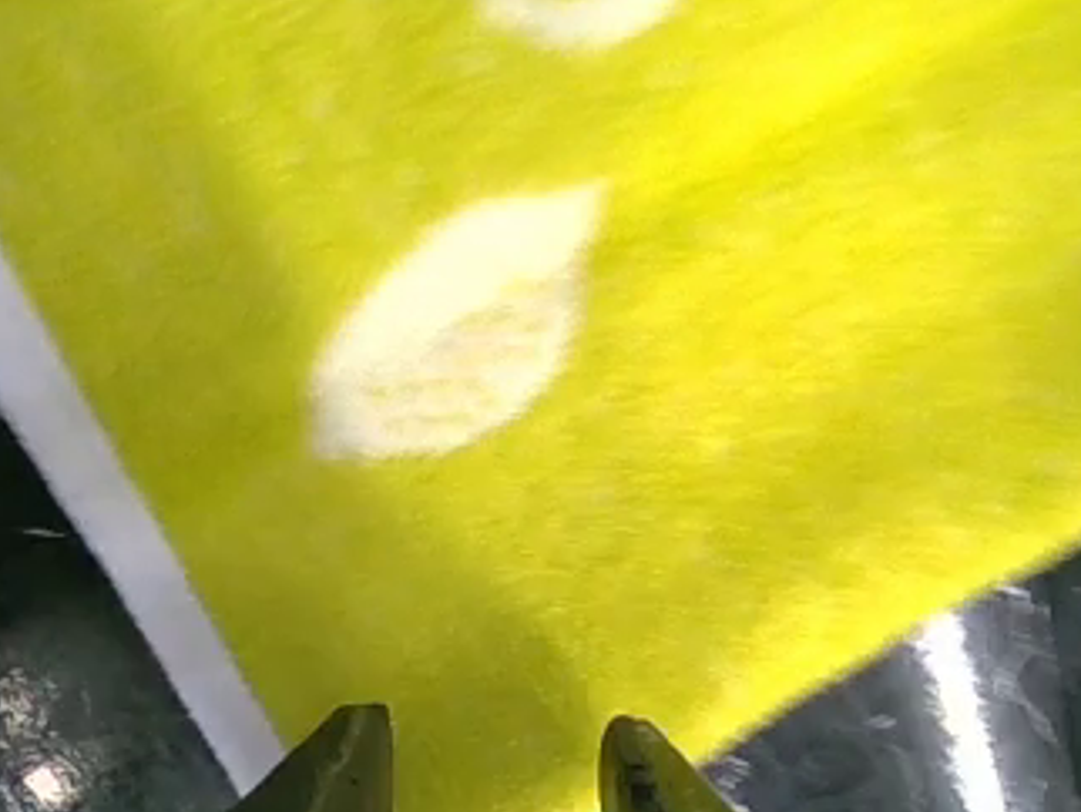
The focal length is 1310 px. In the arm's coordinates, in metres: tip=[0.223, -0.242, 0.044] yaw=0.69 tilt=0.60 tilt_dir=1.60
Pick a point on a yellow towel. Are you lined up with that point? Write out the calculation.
Yellow towel: pixel (555, 246)
Going straight down, the gripper lands at: (457, 707)
Gap right in the image: about 0.013 m
Gap up in the image: about 0.054 m
Image right, in the arm's axes = (cos(yaw), sin(yaw)) = (cos(0.69), sin(0.69)) = (0.771, 0.637)
Image up, in the arm's axes = (-sin(yaw), cos(yaw)) = (-0.637, 0.771)
Move = gap right * image right + gap up * image up = 0.013 * (0.771, 0.637) + 0.054 * (-0.637, 0.771) = (-0.024, 0.050) m
Target = tip + move = (0.223, -0.242) + (-0.024, 0.050) = (0.199, -0.192) m
Distance to move = sqrt((-0.024)^2 + 0.050^2) = 0.055 m
Lined up (within 0.02 m)? 0.055 >= 0.02, so no
